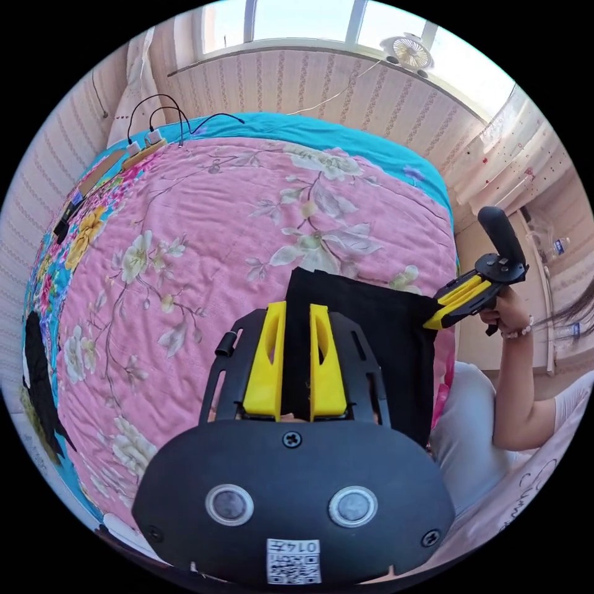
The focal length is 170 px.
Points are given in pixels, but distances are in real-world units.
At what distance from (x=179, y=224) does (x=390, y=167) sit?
0.53m

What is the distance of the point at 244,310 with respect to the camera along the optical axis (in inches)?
9.16

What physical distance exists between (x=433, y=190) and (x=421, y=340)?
44.1cm

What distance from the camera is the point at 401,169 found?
0.35 metres

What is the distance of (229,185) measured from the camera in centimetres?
29.5

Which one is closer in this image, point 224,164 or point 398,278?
point 398,278

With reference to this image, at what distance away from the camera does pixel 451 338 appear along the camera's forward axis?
0.812 ft

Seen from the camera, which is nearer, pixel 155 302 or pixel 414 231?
pixel 155 302

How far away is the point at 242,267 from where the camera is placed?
0.25 m

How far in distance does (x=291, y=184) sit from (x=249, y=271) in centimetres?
20.7

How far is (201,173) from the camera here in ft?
0.98

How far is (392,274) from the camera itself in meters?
0.26

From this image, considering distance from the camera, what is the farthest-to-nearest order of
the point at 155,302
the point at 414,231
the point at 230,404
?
the point at 414,231 → the point at 155,302 → the point at 230,404

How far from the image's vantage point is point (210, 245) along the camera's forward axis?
25.8 centimetres

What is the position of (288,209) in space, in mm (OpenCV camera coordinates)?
(-19, -166, 284)

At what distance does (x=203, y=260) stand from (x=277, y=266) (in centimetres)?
12.3

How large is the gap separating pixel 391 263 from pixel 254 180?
312 millimetres

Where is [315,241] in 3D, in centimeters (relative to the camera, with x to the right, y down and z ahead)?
(2.6, -9.8, 26.6)

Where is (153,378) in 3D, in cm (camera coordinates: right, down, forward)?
(-22.0, 11.5, 19.4)

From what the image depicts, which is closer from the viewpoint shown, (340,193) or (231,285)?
(231,285)

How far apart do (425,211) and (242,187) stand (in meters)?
0.41

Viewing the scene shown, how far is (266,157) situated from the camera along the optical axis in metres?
0.32

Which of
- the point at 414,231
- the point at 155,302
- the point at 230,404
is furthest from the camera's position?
the point at 414,231
